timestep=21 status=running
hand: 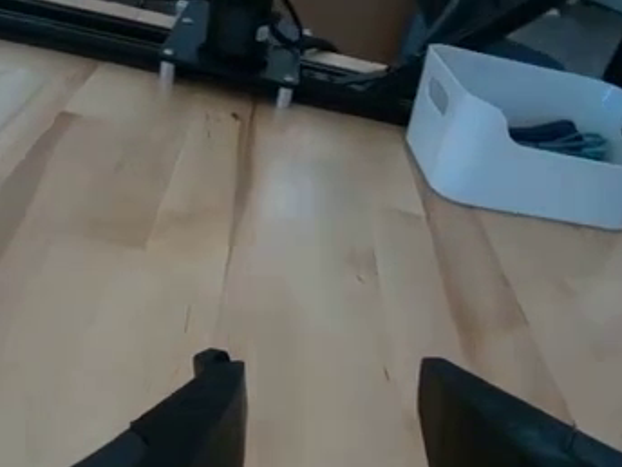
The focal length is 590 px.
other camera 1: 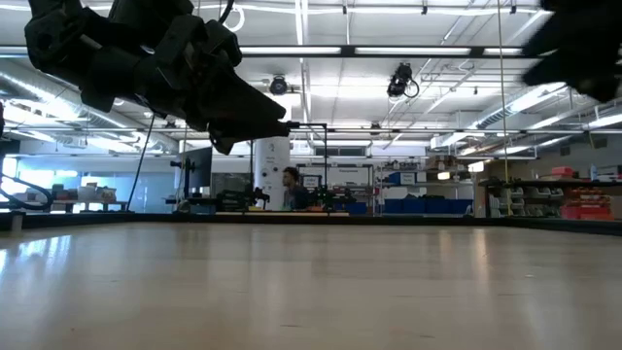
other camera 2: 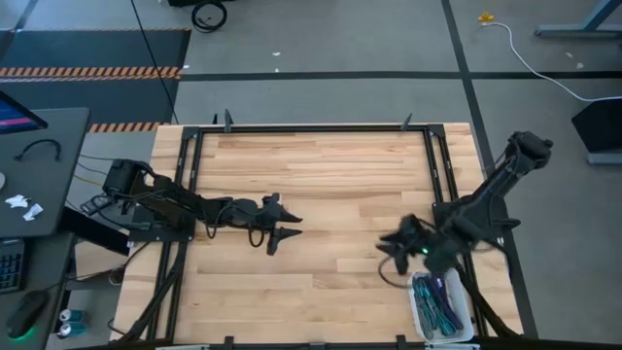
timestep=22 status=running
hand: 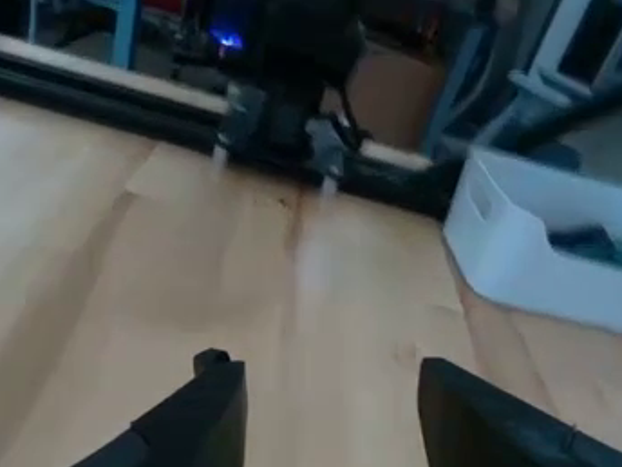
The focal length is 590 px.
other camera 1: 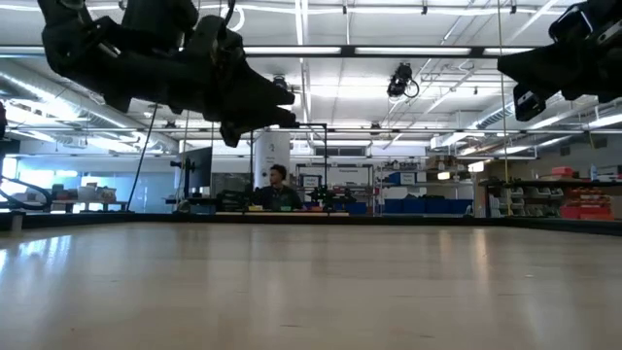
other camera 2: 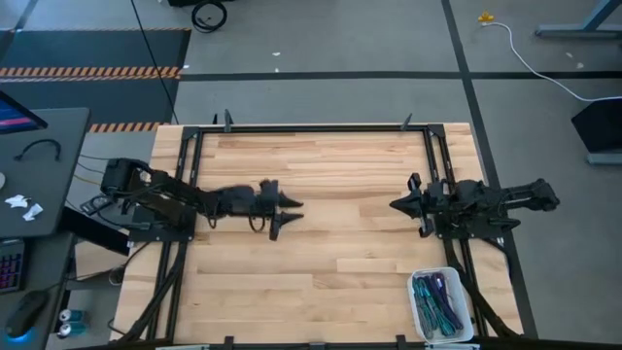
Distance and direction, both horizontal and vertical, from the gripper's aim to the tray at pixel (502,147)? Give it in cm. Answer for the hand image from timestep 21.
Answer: right: 14.3 cm, up: 0.6 cm
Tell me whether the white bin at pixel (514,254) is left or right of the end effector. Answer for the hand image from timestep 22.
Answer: right
